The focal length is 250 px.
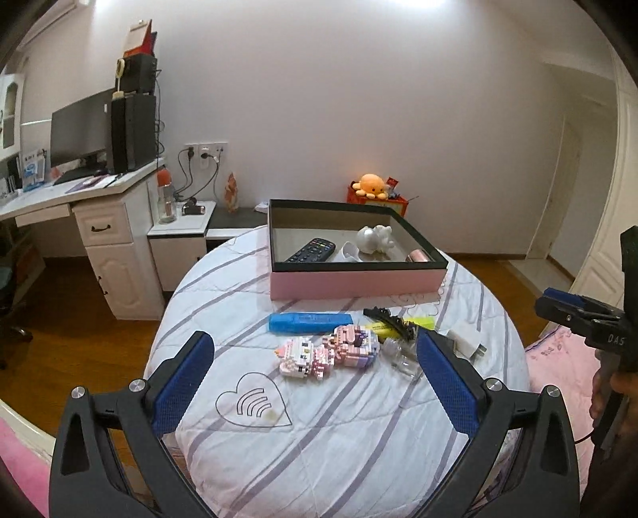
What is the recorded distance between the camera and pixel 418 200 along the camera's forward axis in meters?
1.63

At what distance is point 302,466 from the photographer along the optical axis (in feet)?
0.50

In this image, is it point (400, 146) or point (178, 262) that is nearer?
point (178, 262)

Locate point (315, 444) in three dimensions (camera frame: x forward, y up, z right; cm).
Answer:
(17.1, -15.9, 0.2)

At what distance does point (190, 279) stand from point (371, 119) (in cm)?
137.3

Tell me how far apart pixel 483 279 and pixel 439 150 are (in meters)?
1.22

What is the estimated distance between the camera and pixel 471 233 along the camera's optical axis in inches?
75.65

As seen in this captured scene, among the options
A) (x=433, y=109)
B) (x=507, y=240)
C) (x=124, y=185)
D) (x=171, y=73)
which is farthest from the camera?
(x=507, y=240)

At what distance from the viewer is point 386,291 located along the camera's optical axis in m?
0.36

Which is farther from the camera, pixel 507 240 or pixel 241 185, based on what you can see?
pixel 507 240

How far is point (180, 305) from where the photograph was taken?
0.29 m

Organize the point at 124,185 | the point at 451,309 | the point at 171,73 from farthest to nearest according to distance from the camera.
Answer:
the point at 171,73 > the point at 124,185 > the point at 451,309

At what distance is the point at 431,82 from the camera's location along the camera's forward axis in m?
1.15

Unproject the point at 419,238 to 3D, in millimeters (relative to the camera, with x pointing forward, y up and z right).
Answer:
(440, 45, 205)

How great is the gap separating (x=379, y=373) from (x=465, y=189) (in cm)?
195.7

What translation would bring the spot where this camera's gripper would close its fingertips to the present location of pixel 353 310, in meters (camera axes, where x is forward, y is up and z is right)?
(0.200, -0.032, 0.056)

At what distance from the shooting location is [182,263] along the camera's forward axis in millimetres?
1097

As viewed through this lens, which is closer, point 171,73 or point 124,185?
point 124,185

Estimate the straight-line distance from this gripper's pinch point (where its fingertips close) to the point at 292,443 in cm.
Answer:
12.9

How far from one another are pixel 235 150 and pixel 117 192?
0.70m

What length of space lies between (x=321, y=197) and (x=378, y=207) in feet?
3.22

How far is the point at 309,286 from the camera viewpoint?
0.33 meters

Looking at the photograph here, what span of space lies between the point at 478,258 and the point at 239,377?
2648 millimetres

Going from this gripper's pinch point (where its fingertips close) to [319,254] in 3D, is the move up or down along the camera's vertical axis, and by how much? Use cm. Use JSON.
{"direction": "up", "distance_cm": 4.8}

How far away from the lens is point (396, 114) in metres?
1.26

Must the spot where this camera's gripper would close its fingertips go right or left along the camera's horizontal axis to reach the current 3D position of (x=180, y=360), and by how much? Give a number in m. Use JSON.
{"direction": "left", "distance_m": 0.052}

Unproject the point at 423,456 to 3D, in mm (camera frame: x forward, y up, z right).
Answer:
(157, -181, 103)
